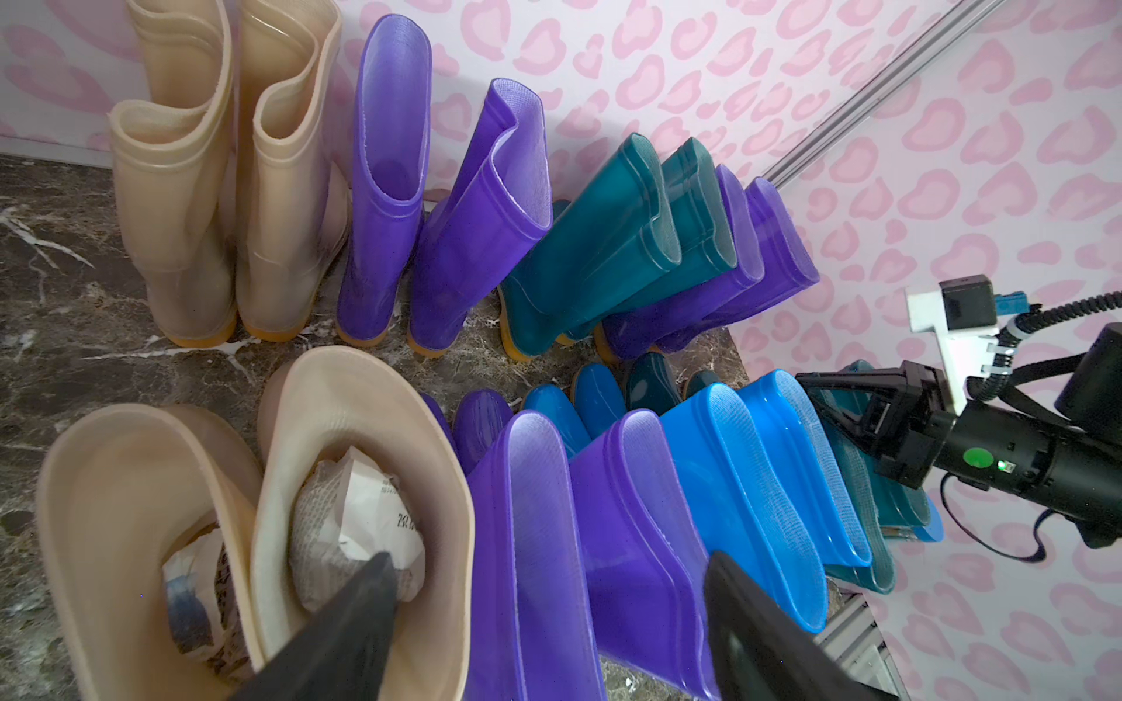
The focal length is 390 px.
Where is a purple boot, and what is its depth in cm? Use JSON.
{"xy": [395, 71], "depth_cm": 27.4}
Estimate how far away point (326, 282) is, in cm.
47.2
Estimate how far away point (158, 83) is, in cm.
24.9
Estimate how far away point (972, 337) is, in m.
0.30
